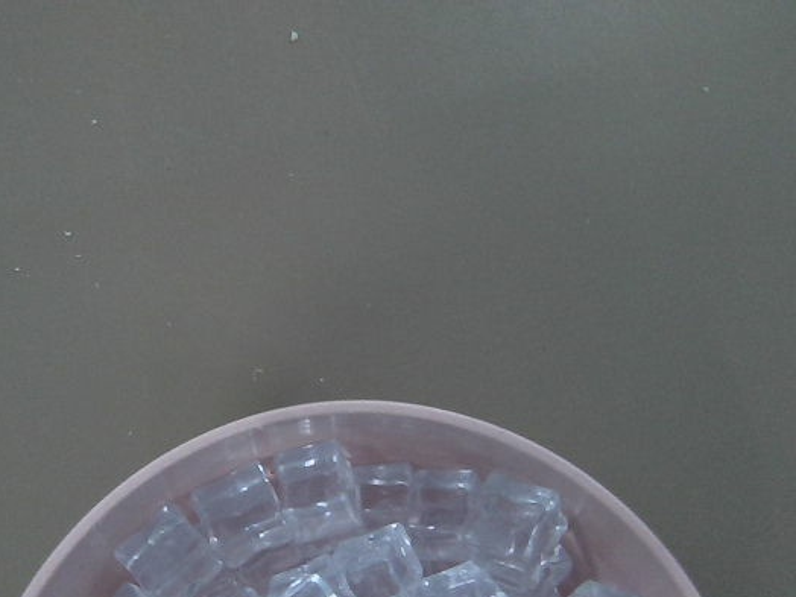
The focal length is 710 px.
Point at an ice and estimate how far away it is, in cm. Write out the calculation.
Position in the image: (169, 558)
Endpoints: (144, 530), (198, 592)
Size in pixels = √((198 - 144)² + (592 - 530)²) = 82 px
True size ≈ 2.6 cm
Depth = focal length · true size / size in pixels = 710 · 2.6 / 82 = 22.5 cm
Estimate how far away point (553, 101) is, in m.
0.30
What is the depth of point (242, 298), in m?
0.29
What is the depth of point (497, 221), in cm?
29.0
